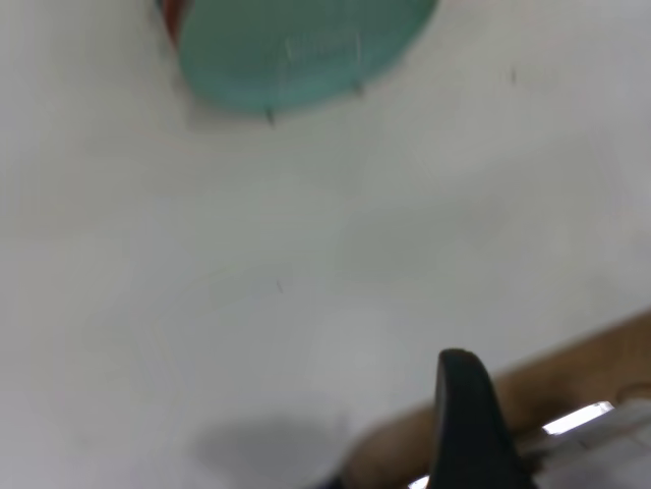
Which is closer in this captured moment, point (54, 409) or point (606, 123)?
point (54, 409)

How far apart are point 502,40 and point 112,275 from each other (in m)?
0.398

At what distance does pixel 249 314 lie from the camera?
1.635 feet

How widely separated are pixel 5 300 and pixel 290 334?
8.75 inches

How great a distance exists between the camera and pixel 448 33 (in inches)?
22.43

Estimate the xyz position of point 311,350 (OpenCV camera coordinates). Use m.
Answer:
(-0.016, 0.079, 0.494)

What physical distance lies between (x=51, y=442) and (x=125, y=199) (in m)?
0.195

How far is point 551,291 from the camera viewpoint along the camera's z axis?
0.520 m

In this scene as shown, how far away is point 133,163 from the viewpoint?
0.522 m

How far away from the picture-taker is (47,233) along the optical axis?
50.3 cm

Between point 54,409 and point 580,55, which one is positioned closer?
point 54,409

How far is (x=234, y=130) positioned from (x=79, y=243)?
0.157 metres

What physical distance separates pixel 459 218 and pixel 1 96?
0.399 meters

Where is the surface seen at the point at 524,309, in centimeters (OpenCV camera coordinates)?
(15.8, 4.7, 51.4)

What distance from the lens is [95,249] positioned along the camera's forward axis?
1.651 feet

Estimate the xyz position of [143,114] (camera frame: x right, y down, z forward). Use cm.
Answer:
(-16.0, -11.7, 53.3)

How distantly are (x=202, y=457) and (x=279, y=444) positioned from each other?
0.188 ft

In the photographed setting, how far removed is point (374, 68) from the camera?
0.546m

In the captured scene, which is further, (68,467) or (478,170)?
(478,170)

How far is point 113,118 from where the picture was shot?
20.88 inches

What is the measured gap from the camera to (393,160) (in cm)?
53.8
